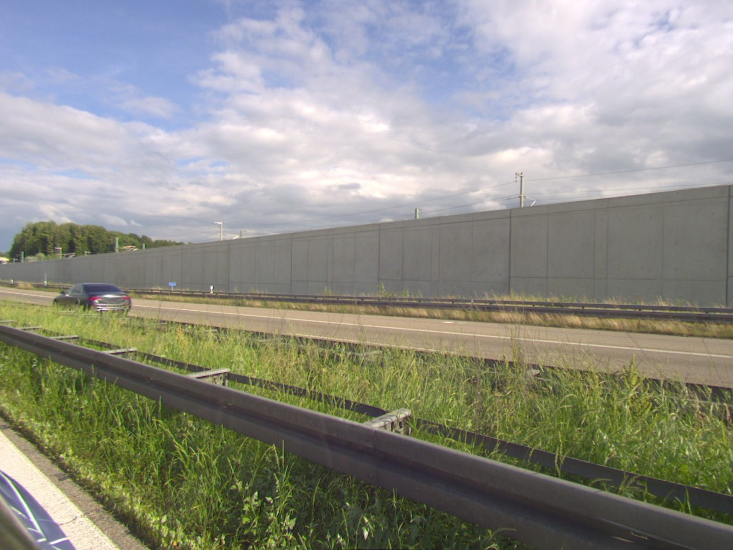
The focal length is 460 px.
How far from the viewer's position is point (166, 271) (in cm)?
5536

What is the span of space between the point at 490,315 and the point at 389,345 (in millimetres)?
9751

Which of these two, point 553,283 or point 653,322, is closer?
point 653,322

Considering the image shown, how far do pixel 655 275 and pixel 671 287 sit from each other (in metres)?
0.84

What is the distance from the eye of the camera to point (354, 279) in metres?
34.2

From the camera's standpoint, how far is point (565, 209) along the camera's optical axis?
23.7m

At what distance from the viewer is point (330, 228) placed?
119 ft

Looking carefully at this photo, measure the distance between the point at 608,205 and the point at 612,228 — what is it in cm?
118

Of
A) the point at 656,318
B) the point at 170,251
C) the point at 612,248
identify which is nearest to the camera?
the point at 656,318

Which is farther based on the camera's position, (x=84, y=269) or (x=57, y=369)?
(x=84, y=269)

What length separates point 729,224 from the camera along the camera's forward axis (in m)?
19.0

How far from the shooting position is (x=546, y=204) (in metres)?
24.5

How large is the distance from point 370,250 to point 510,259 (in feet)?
35.5

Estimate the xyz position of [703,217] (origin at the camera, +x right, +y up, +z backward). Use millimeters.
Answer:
(14887, 2474, -19573)

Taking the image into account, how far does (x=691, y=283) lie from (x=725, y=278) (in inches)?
48.8

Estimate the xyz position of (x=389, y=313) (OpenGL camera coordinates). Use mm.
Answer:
(1204, -1937, -23758)

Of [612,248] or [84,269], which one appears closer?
[612,248]

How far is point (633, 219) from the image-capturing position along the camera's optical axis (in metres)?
21.5

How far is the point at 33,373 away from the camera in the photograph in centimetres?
621

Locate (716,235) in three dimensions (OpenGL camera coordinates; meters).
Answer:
(15.20, 1.64, -19.25)

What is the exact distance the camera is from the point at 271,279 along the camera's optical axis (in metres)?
41.3

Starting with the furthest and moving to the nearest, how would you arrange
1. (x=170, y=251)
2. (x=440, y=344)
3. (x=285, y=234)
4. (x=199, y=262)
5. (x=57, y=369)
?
(x=170, y=251) > (x=199, y=262) > (x=285, y=234) > (x=440, y=344) > (x=57, y=369)

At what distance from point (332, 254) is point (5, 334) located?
91.9ft
